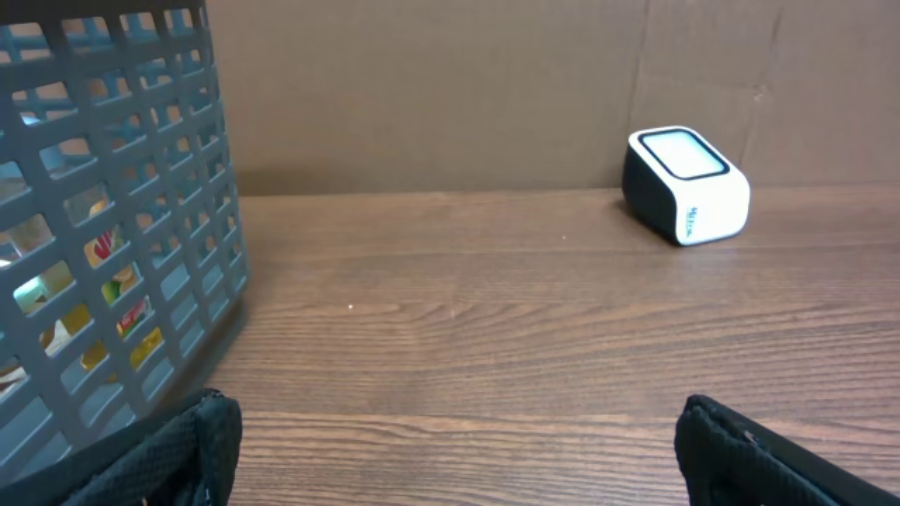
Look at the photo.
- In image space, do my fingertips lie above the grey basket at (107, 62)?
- No.
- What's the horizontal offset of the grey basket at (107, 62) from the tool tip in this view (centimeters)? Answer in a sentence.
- Measured left/right from the fingertips, the grey basket sits 16.6 cm left.
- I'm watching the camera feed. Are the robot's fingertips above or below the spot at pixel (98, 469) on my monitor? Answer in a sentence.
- The robot's fingertips appear above the spot at pixel (98, 469) in the photo.
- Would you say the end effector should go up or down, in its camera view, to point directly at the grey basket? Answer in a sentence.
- Per the wrist feed, pointing the jaws at the grey basket needs a move up.
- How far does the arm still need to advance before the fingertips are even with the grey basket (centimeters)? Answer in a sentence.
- The grey basket lies ahead of the gripper tips, along the gripper axis, by 16.5 cm.
